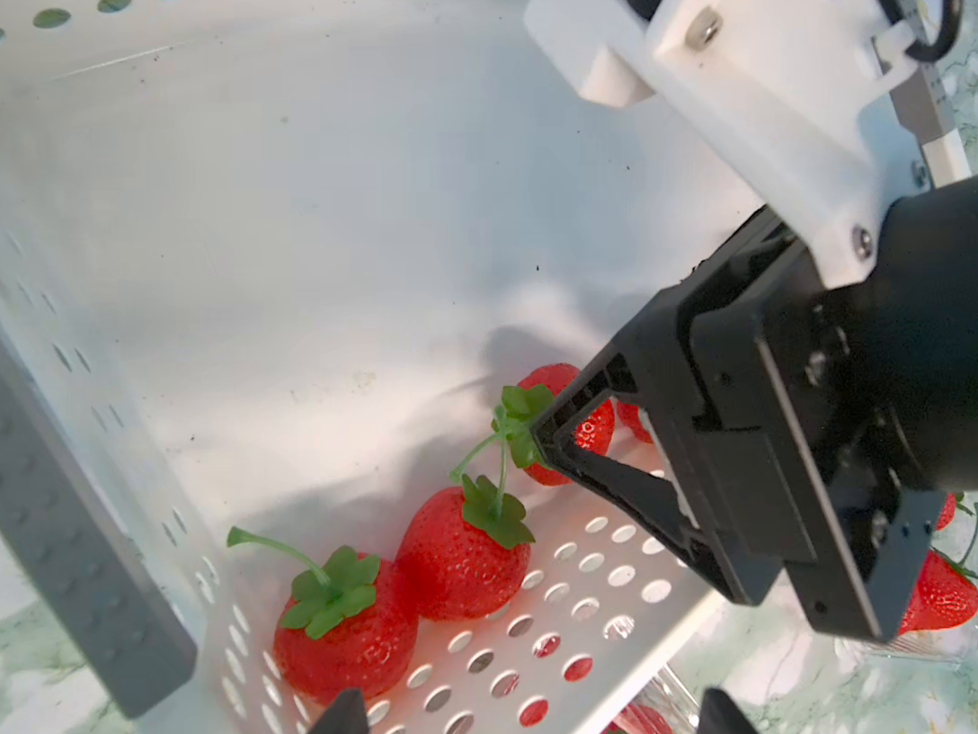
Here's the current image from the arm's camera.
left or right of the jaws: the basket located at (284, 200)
Confirmed: left.
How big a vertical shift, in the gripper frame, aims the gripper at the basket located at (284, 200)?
The basket located at (284, 200) is 2.0 inches up.
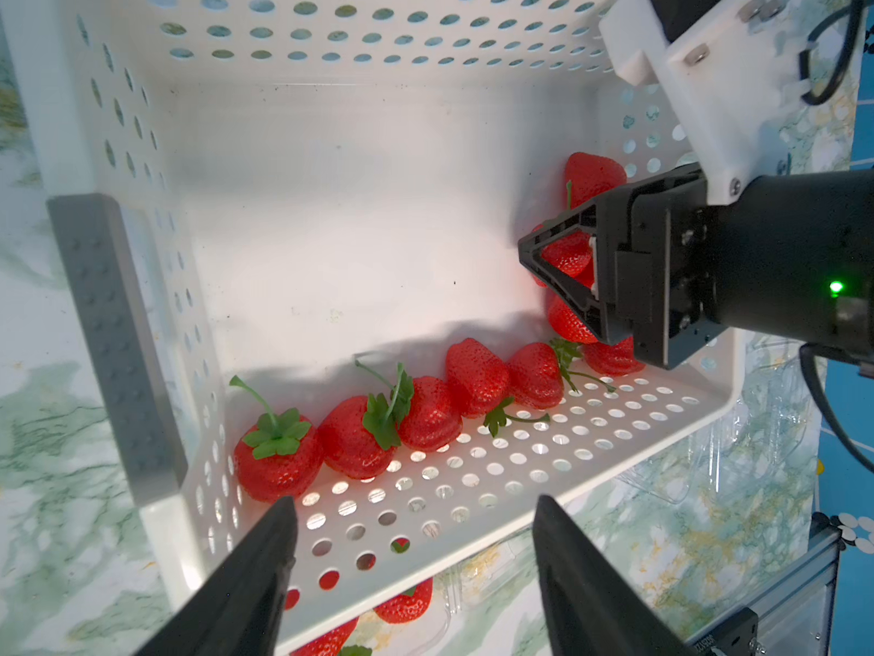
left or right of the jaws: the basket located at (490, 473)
Confirmed: right.
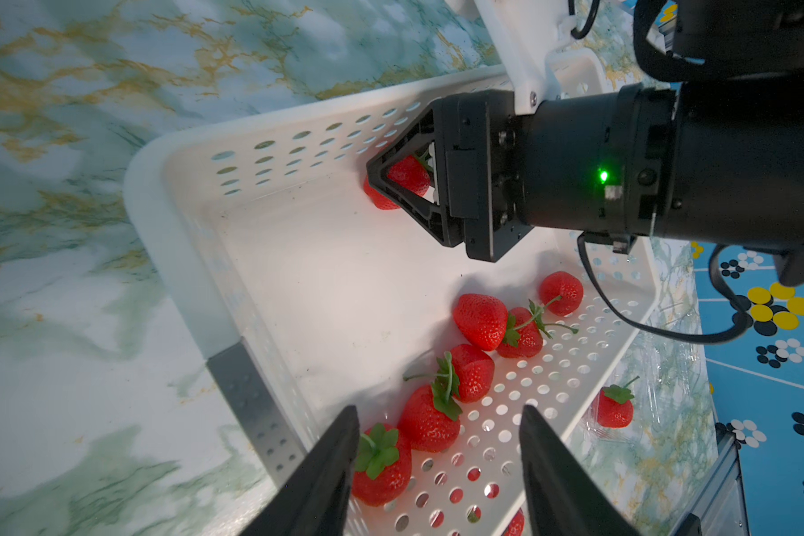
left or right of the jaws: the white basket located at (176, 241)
Confirmed: left.
